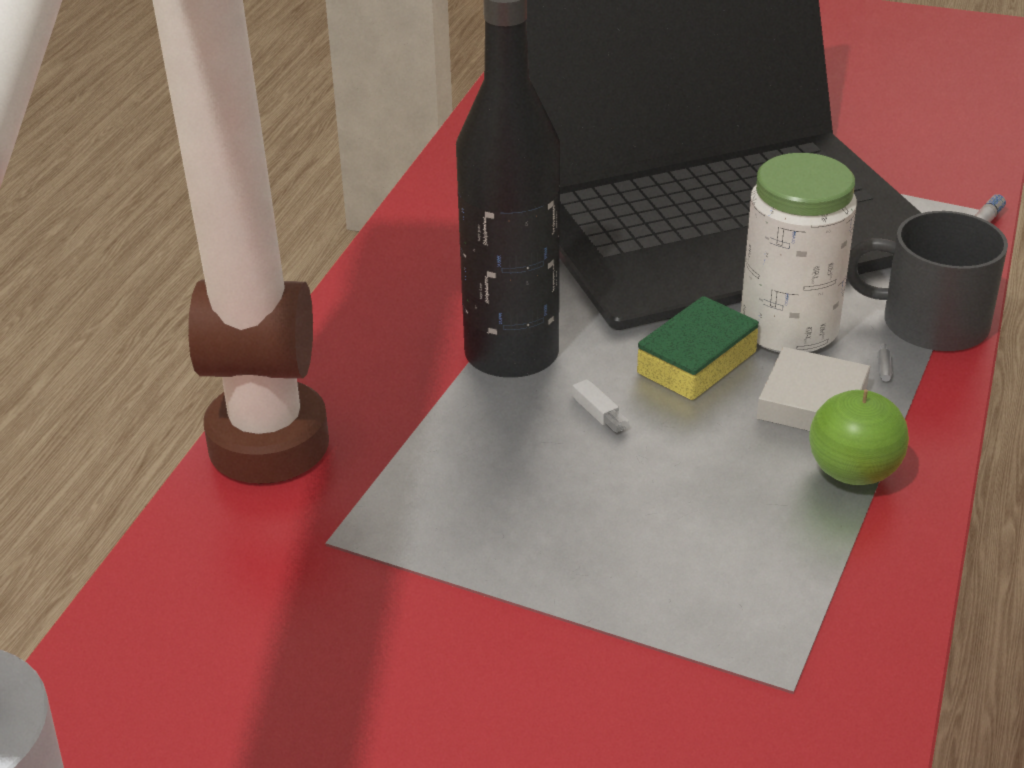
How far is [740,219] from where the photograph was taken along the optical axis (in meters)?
1.380

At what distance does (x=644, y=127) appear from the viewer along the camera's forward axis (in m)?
1.444

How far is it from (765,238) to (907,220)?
0.141 meters

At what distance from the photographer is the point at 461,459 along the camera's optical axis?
1145 mm

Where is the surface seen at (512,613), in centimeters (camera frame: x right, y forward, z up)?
(0.0, 102.5, -15.0)

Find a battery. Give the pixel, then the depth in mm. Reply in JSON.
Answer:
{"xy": [991, 208], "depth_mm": 1387}

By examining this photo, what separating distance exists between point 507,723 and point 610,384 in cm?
34.3

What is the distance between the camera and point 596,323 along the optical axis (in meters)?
1.280

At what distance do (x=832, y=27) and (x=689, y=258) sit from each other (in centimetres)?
52.6

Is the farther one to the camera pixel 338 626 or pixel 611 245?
pixel 611 245

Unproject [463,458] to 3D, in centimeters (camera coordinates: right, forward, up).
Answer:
(-3.6, 114.6, -5.5)

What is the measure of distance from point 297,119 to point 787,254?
241.7 cm

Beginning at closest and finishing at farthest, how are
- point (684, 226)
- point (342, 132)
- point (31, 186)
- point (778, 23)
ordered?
point (684, 226), point (778, 23), point (342, 132), point (31, 186)

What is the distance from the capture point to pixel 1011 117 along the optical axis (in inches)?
61.20

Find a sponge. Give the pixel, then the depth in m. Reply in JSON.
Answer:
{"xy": [697, 347], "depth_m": 1.199}

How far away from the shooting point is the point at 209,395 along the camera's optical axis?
266.4 centimetres

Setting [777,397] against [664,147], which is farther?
[664,147]

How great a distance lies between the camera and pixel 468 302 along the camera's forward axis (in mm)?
1201

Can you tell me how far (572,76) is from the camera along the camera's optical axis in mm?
1413
